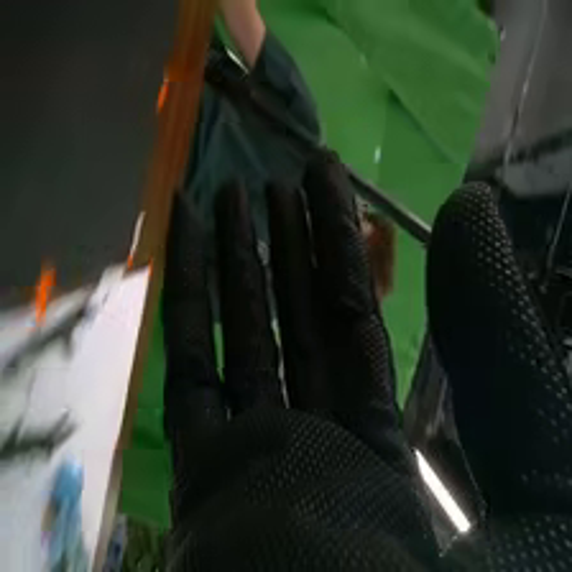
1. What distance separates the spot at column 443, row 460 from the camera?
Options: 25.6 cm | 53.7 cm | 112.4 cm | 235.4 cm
235.4 cm
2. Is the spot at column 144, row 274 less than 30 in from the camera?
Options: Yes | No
Yes
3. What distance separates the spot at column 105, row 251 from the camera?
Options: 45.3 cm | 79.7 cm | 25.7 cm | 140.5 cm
25.7 cm
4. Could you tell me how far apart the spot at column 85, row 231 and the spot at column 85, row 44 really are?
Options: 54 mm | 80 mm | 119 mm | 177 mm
80 mm
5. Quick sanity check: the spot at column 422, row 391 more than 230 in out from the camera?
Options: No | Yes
No
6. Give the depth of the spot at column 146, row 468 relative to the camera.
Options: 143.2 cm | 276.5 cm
143.2 cm
